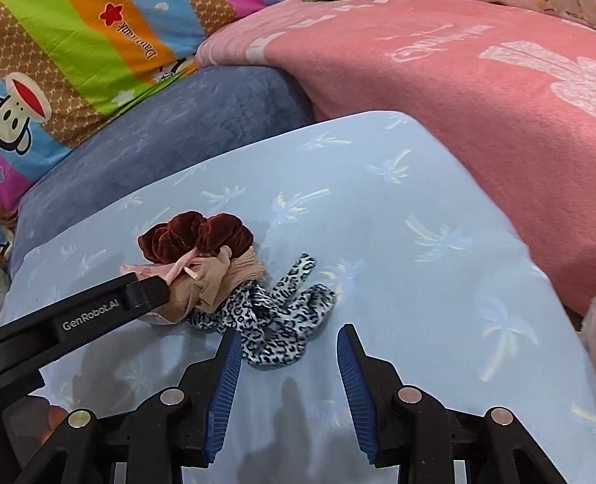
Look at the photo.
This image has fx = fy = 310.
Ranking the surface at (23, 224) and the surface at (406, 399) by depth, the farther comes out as the surface at (23, 224).
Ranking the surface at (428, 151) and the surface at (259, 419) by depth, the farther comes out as the surface at (428, 151).
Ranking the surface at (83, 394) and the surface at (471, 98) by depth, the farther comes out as the surface at (471, 98).
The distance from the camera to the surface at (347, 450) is fourteen centimetres.
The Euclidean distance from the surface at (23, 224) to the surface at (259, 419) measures seventy centimetres.
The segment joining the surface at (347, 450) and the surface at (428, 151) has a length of twenty-six centimetres.
